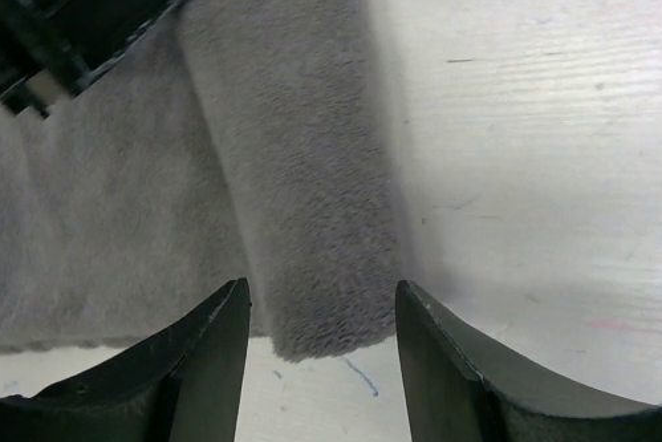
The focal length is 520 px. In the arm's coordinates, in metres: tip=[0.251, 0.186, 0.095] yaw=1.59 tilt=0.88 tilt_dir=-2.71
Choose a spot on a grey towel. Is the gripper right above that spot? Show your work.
Grey towel: at (216, 201)
Spot straight below the gripper: (383, 267)
Gap right in the image ≈ -0.081 m
Gap up in the image ≈ 0.023 m
Image right, in the arm's axes = (cos(yaw), sin(yaw)) = (cos(1.59), sin(1.59)) = (-0.019, 1.000)
Image up, in the arm's axes = (-sin(yaw), cos(yaw)) = (-1.000, -0.019)
Move = gap right × image right + gap up × image up = -0.081 × (-0.019, 1.000) + 0.023 × (-1.000, -0.019) = (-0.021, -0.081) m
Goal = tip + move = (0.251, 0.186) + (-0.021, -0.081) = (0.230, 0.105) m
Length of the move = √((-0.021)² + (-0.081)²) = 0.084 m
Lined up (within 0.02 m)? 0.084 ≥ 0.02, so no
